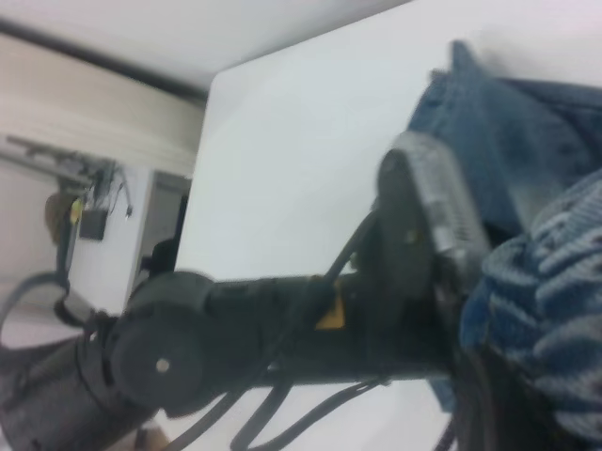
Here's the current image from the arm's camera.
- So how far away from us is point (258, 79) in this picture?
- Approx. 833 mm.
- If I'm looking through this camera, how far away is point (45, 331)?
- Approx. 2482 mm.
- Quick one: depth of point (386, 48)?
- Approx. 586 mm.
